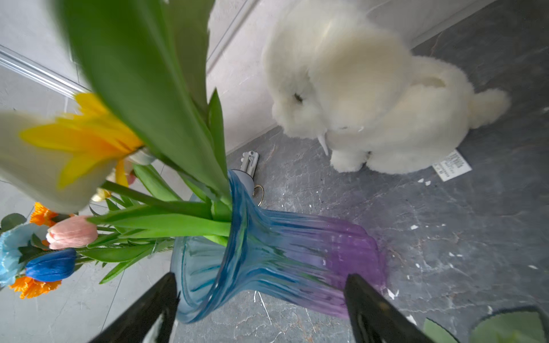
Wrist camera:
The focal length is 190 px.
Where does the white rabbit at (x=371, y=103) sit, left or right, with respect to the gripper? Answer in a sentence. To center on the white rabbit at (x=371, y=103), the arm must translate right.
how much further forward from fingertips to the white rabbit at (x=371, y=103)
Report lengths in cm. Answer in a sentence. Looking down the gripper's axis, the fingertips are behind the white rabbit at (x=371, y=103) by 7.8cm.
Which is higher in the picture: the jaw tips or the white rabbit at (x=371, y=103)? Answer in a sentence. In the picture, the white rabbit at (x=371, y=103) appears higher than the jaw tips.
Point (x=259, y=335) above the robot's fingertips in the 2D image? No.
